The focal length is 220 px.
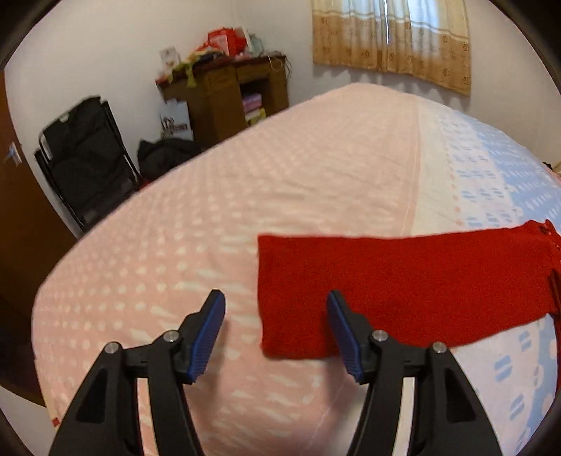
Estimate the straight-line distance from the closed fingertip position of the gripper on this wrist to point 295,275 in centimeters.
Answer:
1.8

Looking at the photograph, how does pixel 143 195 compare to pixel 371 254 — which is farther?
pixel 143 195

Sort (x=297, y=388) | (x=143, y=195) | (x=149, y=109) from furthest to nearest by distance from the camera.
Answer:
(x=149, y=109), (x=143, y=195), (x=297, y=388)

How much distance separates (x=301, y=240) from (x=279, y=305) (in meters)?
0.052

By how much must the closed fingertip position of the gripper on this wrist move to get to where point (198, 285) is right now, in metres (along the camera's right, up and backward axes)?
(-0.051, 0.005, -0.005)

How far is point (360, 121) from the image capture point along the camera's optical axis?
33.6cm

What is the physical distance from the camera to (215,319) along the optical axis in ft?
0.310

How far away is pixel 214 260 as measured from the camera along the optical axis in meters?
0.149

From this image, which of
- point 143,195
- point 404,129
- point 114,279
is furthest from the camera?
point 404,129

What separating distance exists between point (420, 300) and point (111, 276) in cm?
23.3

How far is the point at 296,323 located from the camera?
0.111m

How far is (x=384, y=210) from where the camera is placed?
177mm

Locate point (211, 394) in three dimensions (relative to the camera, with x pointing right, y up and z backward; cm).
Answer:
(-3.3, -8.0, -8.7)

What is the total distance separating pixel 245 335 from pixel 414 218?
0.574 feet

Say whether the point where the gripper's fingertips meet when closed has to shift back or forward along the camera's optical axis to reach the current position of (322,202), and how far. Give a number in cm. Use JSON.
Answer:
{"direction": "forward", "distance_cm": 5.6}

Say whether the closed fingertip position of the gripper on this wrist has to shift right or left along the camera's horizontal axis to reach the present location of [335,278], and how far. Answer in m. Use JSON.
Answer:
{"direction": "right", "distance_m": 0.037}

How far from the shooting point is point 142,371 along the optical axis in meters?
0.059

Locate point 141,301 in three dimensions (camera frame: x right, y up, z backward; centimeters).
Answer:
(-9.4, -4.3, -12.5)

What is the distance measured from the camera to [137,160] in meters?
1.137

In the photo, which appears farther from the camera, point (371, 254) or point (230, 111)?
point (230, 111)

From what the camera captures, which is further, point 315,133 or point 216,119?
point 216,119

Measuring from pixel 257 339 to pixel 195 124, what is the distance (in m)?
1.431

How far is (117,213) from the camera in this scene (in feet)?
0.711

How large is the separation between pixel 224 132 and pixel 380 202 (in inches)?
50.32

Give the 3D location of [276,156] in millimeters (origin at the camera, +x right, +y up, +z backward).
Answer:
(1, 104, -252)

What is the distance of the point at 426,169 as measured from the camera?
0.755 ft

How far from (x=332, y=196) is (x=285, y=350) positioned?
141 millimetres
